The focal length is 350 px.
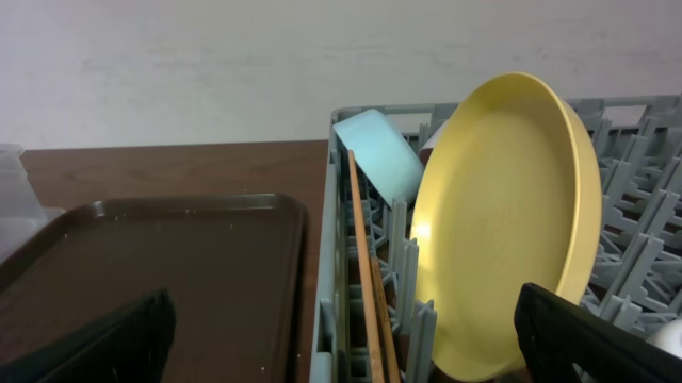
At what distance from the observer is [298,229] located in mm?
385

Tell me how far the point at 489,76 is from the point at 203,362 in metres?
0.56

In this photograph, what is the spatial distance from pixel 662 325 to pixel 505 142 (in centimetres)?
18.8

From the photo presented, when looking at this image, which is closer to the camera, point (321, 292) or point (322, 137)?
point (321, 292)

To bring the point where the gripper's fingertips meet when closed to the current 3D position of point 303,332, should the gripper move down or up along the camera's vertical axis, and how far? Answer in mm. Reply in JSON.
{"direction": "down", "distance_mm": 80}

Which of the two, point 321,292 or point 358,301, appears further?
point 358,301

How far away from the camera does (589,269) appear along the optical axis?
129 mm

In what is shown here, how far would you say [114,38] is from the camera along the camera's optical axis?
0.53m

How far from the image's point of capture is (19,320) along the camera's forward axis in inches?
11.68

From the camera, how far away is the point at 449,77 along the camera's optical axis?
1.829 feet

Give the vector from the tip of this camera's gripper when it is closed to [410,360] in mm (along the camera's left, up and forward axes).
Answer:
(-44, -68, 113)

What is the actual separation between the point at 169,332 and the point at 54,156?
68.0 cm

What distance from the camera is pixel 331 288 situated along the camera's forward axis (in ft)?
0.62

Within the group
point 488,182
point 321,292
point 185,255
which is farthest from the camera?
point 185,255

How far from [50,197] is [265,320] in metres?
0.40

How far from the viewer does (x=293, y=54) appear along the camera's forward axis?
0.54 meters

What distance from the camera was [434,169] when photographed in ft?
0.94

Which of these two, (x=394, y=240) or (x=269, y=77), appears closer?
(x=394, y=240)

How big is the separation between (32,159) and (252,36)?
0.44 metres

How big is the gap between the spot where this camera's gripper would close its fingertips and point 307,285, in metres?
0.23

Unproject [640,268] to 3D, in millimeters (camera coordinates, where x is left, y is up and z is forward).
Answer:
(-205, -53, 231)

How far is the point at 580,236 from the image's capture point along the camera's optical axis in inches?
4.99

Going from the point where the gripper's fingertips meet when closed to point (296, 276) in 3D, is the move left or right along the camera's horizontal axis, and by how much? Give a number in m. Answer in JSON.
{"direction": "left", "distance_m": 0.039}

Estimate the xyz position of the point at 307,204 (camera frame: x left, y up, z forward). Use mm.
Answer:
(38, -18, 435)

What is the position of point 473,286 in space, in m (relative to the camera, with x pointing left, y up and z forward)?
(-0.091, -0.065, 0.232)

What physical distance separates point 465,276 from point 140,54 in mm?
569

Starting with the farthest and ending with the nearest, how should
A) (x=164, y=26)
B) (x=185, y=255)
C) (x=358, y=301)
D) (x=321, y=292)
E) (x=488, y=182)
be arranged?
(x=164, y=26) → (x=185, y=255) → (x=358, y=301) → (x=488, y=182) → (x=321, y=292)
